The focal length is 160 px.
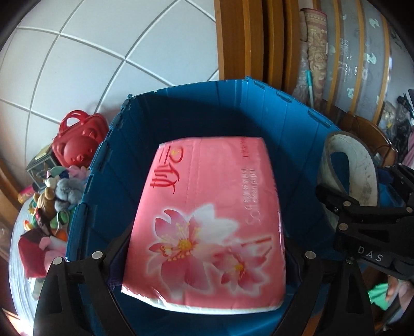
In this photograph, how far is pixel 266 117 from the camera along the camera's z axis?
40.6 centimetres

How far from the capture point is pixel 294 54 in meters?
0.589

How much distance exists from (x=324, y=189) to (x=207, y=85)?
1.550 feet

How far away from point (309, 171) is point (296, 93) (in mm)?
782

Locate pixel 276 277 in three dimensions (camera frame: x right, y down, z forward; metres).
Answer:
(0.036, 0.051, 0.063)

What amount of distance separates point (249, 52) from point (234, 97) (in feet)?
1.042

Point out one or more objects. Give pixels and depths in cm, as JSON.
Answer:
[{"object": "pink flower-printed tissue pack", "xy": [207, 217], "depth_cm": 8.6}]

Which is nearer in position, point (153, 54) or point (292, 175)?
point (292, 175)

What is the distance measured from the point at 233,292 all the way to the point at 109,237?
0.143 metres

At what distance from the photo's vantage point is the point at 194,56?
615 mm

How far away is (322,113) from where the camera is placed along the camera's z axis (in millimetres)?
961

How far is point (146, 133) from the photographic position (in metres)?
0.460

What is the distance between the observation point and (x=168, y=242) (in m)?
0.079

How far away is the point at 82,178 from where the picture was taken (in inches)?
19.25

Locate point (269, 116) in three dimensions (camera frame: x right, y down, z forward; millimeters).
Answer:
(181, -164, 391)

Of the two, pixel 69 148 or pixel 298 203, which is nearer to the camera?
pixel 298 203

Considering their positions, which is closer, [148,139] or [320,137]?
[320,137]

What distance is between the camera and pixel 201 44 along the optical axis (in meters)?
0.579
